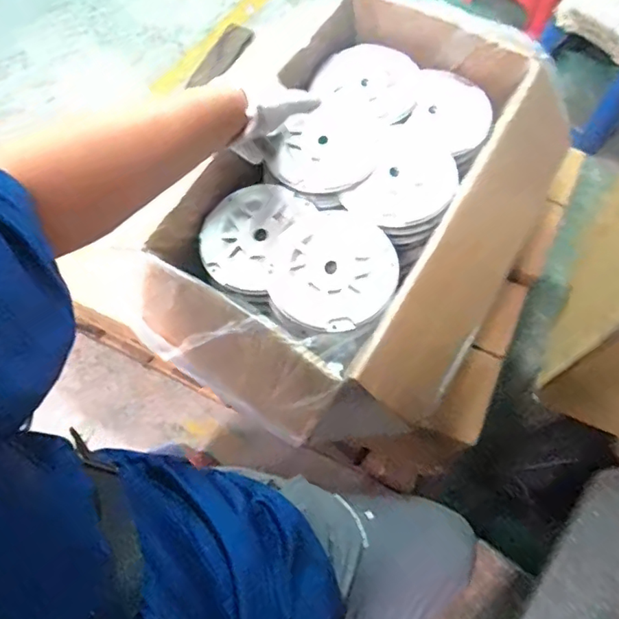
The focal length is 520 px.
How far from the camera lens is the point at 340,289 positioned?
551 mm

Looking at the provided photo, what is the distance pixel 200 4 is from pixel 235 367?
5.353 feet

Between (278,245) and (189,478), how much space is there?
0.850ft

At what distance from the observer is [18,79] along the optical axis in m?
1.755

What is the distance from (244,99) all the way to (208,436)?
3.187 ft

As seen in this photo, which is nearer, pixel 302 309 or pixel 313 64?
pixel 302 309

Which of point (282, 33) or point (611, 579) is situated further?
point (282, 33)

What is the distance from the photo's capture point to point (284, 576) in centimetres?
46.0

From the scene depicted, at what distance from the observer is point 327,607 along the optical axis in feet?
1.548

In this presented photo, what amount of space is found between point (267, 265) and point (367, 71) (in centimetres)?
29.9

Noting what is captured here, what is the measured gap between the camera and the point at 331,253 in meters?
0.565

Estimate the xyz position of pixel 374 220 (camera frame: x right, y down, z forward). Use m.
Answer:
(0.073, -0.100, 0.588)

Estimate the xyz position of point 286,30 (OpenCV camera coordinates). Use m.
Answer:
(-0.029, -0.347, 0.648)

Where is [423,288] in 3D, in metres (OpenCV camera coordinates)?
(0.115, -0.021, 0.527)

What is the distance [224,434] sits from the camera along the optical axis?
1276 millimetres

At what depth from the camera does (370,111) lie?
64.7 centimetres

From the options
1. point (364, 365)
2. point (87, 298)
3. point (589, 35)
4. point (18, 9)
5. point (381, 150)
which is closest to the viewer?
point (364, 365)

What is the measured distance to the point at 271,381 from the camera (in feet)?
1.752

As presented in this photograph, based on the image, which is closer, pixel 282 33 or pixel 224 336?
pixel 224 336

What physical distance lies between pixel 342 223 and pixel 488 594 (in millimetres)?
588

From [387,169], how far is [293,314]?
8.22 inches

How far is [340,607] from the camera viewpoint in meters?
0.484

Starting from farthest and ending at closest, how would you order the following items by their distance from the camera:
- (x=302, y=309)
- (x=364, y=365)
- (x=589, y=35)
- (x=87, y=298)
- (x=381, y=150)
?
(x=589, y=35) → (x=87, y=298) → (x=381, y=150) → (x=302, y=309) → (x=364, y=365)
